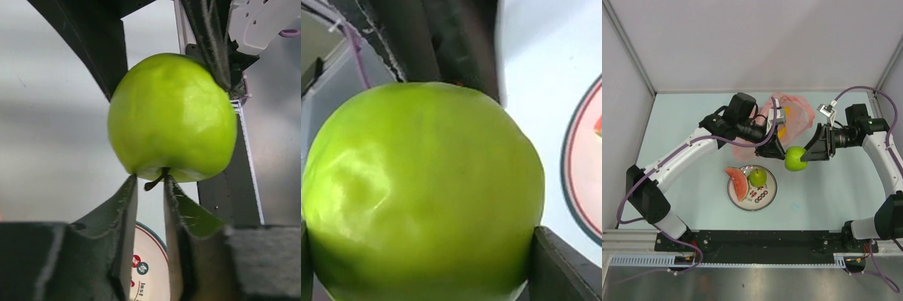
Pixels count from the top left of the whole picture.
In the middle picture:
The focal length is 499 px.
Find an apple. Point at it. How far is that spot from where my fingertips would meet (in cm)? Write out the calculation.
Where the fingertips would meet: at (423, 225), depth: about 14.9 cm
Apple: at (421, 205), depth: about 12.0 cm
Ahead = object depth - fingertip depth = 12.0 - 14.9 = -2.9 cm
Right of the fingertips: about 0.0 cm
Down from the fingertips: about -0.8 cm
Total distance = sqrt(ahead^2 + right^2 + down^2) = sqrt((-2.9)^2 + 0.0^2 + (-0.8)^2) = 3.0 cm
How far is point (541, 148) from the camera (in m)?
0.506
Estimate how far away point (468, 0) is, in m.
0.150
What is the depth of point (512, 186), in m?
0.130
